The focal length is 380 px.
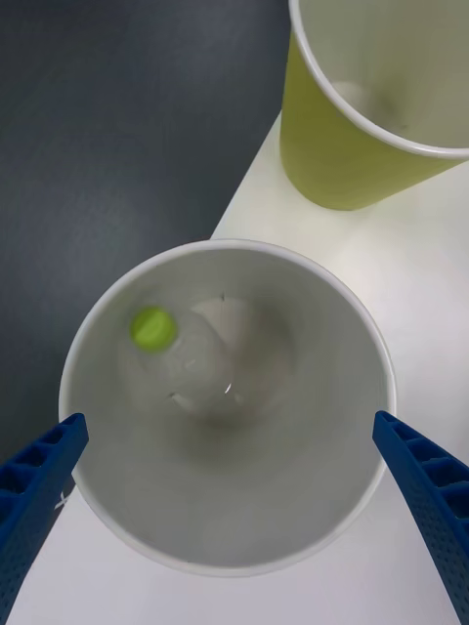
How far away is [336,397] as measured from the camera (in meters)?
0.32

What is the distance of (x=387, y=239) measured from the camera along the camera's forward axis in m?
0.47

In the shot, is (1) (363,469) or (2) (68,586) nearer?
(1) (363,469)

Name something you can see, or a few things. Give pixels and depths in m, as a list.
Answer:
- plastic bottle (195,366): 0.454 m

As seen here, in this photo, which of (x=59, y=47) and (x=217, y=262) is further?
(x=59, y=47)

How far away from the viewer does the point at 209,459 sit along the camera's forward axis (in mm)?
373

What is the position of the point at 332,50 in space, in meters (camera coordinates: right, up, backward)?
(0.105, 0.278, -0.400)

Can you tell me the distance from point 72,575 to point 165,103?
58.7 cm

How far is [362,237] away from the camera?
466 mm

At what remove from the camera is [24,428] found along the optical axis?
47.3cm

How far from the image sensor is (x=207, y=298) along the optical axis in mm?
436

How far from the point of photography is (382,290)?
0.47 m

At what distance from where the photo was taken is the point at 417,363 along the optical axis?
0.47 metres

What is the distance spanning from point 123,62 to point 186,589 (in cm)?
65.0

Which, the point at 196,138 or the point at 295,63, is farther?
the point at 196,138

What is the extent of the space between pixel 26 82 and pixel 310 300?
451mm

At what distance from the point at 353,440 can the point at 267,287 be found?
14.6 centimetres

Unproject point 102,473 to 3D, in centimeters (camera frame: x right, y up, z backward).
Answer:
(-8.6, -10.4, -25.0)
